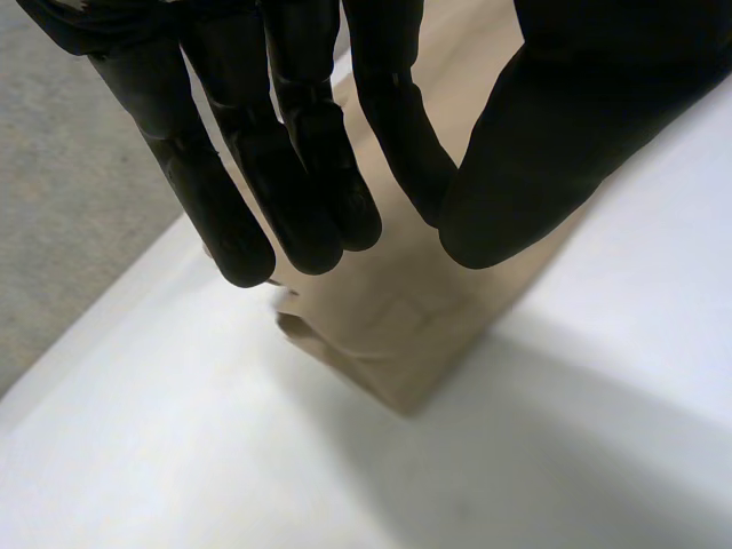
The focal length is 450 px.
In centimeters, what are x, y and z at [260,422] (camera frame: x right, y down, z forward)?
(-6.7, 9.0, 28.0)

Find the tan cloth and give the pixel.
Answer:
[389, 331]

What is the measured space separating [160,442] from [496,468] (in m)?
0.24

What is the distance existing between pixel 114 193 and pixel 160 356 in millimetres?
301

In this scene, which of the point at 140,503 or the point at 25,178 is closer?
the point at 140,503

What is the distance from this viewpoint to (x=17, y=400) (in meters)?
0.52

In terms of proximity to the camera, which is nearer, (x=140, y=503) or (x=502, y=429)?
(x=502, y=429)

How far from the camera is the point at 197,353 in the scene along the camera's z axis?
36.4 centimetres

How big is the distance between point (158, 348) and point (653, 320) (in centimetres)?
38.0

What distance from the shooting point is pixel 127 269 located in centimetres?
60.9

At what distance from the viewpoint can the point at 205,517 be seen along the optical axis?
0.829ft

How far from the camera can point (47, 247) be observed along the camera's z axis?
1.831 ft

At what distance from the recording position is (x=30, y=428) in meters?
0.45

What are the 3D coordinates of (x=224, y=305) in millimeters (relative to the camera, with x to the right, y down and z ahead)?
(-124, 24, 391)

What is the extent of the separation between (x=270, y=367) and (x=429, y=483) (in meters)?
0.15

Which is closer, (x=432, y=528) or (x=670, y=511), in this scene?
(x=670, y=511)

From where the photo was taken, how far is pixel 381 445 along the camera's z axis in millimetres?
224

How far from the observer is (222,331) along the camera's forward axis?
366mm
